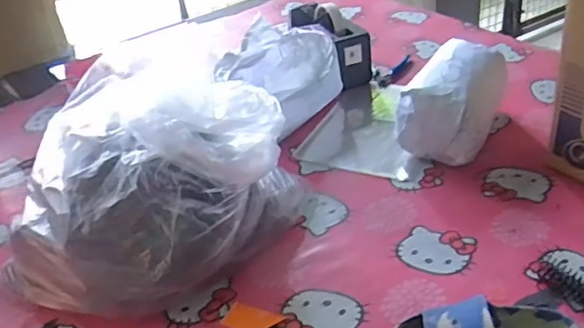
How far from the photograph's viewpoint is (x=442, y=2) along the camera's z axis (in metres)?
2.485

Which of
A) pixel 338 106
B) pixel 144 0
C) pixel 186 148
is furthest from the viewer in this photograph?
pixel 144 0

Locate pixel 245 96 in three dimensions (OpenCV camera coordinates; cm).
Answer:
(-5.2, -8.0, 70.3)

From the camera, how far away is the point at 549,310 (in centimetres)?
53.6

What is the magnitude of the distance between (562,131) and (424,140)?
0.174 m

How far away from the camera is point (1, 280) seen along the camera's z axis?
68.6 cm

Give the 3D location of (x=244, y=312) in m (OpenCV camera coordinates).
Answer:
(-0.046, 0.150, 0.613)

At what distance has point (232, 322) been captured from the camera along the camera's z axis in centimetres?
60.3

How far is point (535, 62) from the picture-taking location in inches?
40.61

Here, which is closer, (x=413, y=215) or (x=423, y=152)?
(x=413, y=215)

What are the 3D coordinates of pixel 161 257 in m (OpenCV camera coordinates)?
(-0.120, 0.086, 0.569)

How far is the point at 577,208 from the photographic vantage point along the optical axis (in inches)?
26.30

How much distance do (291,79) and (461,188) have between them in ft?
0.912

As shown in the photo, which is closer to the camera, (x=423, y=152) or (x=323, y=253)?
(x=323, y=253)

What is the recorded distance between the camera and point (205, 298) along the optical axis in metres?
0.632

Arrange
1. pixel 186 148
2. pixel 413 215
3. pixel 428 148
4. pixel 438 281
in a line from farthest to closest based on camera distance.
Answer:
pixel 428 148 > pixel 413 215 > pixel 438 281 > pixel 186 148

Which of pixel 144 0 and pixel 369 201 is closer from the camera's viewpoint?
pixel 369 201

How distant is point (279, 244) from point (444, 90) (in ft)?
0.935

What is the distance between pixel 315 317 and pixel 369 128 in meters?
0.358

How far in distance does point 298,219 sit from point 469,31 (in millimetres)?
663

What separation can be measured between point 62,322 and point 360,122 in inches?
22.21

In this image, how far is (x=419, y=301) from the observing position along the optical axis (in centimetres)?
59.0

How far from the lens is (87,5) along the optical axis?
1806mm
